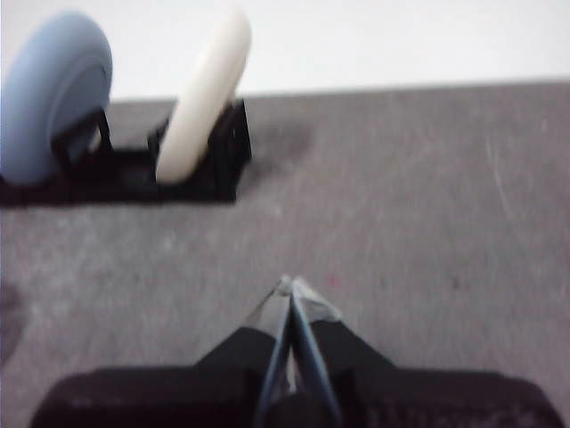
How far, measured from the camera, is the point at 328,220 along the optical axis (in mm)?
385

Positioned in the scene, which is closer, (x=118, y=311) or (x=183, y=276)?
(x=118, y=311)

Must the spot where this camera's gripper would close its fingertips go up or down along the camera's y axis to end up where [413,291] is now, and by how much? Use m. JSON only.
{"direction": "down", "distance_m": 0.032}

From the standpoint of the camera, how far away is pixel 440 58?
73.1 cm

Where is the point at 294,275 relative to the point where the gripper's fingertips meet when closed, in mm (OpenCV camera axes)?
(2, 25, 188)

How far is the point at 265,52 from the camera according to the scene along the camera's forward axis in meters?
0.747

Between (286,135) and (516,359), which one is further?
(286,135)

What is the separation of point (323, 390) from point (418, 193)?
0.360m

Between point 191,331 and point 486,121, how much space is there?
0.489 m

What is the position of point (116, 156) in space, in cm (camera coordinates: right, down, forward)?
(-22.6, -7.2, 51.8)

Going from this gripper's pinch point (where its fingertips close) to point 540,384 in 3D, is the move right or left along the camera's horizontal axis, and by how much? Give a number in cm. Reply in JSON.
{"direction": "right", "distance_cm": 14.1}

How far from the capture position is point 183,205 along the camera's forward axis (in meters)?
0.428

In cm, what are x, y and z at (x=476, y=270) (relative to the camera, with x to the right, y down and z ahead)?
(14.2, 4.5, 31.1)

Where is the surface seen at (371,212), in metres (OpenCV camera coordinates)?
(0.078, 0.000, 0.391)

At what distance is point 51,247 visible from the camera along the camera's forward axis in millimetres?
378

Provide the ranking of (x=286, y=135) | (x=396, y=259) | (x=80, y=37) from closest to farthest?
1. (x=396, y=259)
2. (x=80, y=37)
3. (x=286, y=135)

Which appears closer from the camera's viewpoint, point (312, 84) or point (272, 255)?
point (272, 255)

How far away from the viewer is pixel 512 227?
13.87 inches

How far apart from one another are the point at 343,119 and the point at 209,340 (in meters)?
0.431

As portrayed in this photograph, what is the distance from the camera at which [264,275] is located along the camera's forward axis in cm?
32.4

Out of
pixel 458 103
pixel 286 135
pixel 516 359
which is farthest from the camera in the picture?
pixel 458 103

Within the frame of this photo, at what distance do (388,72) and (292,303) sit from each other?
2.370 feet

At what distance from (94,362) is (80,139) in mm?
289

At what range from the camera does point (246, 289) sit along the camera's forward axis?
0.313m

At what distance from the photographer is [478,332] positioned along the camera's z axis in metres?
0.262

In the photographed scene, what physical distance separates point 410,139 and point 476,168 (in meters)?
0.108

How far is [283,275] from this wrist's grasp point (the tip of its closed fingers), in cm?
19.1
